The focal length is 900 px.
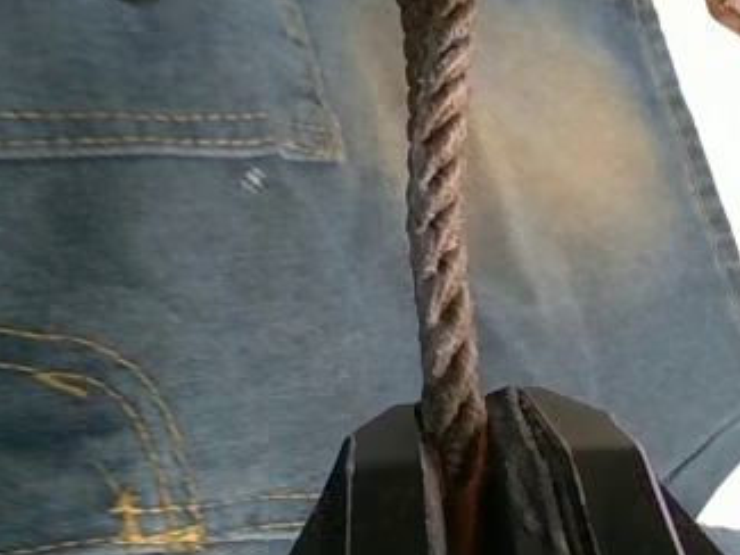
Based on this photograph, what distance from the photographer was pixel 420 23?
4.11 inches

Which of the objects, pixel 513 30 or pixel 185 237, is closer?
pixel 185 237

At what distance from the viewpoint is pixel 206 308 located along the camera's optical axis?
18.5 cm

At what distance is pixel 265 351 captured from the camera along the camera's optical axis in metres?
0.19

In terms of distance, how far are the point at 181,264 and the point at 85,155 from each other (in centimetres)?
2.8

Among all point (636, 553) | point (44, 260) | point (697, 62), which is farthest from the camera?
point (697, 62)

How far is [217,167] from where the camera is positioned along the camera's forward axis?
0.657 ft

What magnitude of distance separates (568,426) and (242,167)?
0.14m

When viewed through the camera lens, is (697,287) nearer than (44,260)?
No

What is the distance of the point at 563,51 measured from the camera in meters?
0.34

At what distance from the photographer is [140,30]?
7.96 inches

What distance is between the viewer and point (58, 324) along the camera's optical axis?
0.534ft

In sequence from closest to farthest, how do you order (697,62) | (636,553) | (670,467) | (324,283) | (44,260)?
(636,553) → (44,260) → (324,283) → (670,467) → (697,62)

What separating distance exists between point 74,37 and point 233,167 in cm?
4.1

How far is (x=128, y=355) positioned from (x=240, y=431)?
2.7cm

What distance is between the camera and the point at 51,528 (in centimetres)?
14.8

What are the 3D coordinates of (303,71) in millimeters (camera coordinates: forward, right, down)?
(232, -16, -52)

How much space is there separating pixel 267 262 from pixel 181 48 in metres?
0.05

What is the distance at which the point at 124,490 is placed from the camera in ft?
0.52

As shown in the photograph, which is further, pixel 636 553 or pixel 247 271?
pixel 247 271

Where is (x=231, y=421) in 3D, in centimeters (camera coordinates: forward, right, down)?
(17.8, -2.8, 2.9)

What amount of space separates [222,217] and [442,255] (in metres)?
0.11

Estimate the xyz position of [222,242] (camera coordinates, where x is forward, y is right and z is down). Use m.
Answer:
(0.194, -0.031, -0.007)
